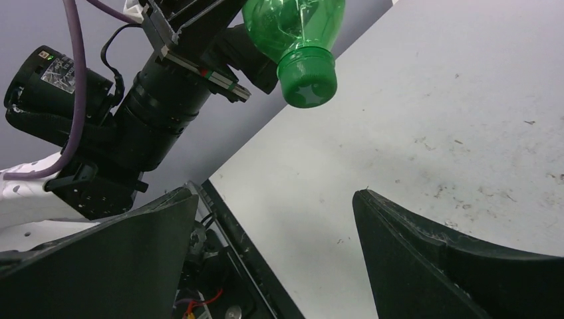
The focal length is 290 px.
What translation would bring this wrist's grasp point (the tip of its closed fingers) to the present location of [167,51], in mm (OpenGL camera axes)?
(-69, 87, -35)

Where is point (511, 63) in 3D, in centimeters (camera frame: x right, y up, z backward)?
(39.0, 16.1, -47.9)

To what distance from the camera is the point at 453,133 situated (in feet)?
1.488

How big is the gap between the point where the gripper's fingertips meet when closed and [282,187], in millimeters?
413

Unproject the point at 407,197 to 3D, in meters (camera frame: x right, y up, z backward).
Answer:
(0.189, -0.057, -0.427)

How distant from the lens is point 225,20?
18.2cm

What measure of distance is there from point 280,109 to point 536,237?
0.572 m

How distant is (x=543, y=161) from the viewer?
1.202 ft

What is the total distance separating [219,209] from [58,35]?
16.41 inches

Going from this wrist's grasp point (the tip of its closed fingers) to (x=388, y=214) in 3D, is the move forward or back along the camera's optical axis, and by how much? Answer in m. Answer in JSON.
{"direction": "back", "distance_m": 0.044}

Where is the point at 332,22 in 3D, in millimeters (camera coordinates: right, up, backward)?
(30, 78, -165)

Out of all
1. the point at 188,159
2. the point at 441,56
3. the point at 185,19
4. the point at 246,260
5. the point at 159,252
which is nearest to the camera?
the point at 159,252

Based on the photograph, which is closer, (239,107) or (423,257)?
(423,257)

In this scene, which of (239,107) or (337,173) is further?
(239,107)

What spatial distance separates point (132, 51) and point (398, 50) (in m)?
0.555

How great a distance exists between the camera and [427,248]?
0.254 feet

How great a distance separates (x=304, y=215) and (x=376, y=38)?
1.624 ft

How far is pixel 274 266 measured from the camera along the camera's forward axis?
46.5 cm

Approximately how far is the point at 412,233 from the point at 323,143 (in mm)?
498

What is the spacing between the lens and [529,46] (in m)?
0.481

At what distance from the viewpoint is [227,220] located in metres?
0.581

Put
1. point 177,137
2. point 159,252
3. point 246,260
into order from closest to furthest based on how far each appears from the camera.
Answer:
point 159,252
point 177,137
point 246,260

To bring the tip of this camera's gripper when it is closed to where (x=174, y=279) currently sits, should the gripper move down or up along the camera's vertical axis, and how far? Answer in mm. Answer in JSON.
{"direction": "down", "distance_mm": 32}

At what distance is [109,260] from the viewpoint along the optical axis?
2.93 inches

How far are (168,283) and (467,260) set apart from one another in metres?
0.103

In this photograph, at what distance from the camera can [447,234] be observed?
8.6 cm

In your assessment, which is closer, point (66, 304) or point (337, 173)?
point (66, 304)
